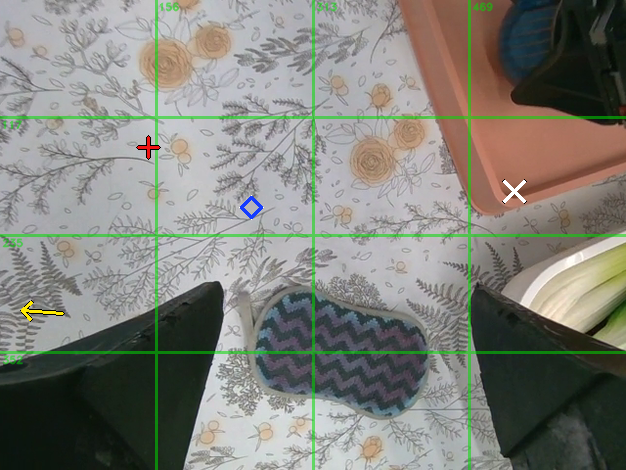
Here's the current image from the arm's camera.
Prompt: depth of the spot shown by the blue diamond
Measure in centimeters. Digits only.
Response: 35.1

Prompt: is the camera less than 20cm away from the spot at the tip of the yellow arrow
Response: No.

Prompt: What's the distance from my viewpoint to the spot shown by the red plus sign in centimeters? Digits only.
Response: 34.4

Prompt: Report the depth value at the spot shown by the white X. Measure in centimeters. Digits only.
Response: 35.0

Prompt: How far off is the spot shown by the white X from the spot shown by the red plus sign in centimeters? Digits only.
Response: 30.5

